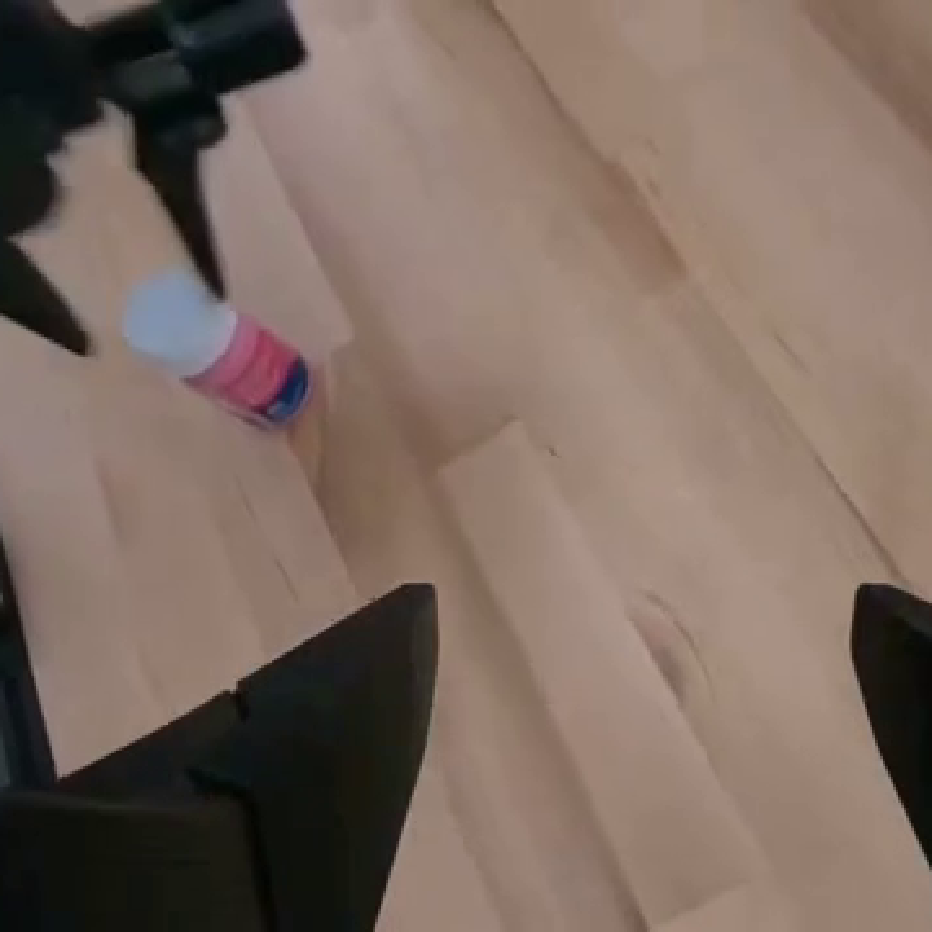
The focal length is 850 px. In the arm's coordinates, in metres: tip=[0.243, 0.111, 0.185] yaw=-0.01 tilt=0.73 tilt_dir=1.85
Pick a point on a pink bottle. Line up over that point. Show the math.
Pink bottle: at (205, 340)
Going straight down, the gripper lands at: (753, 709)
Offset right in the image ≈ -0.186 m
Offset up in the image ≈ 0.131 m
Image right, in the arm's axes = (cos(yaw), sin(yaw)) = (cos(-0.01), sin(-0.01)) = (1.000, -0.010)
Image up, in the arm's axes = (-sin(yaw), cos(yaw)) = (0.010, 1.000)
Move = offset right × image right + offset up × image up = -0.186 × (1.000, -0.010) + 0.131 × (0.010, 1.000) = (-0.185, 0.133) m
Goal = tip + move = (0.243, 0.111) + (-0.185, 0.133) = (0.058, 0.244) m
Length of the move = √((-0.185)² + 0.133²) = 0.228 m
Lined up already (within 0.02 m)? 0.228 ≥ 0.02, so no
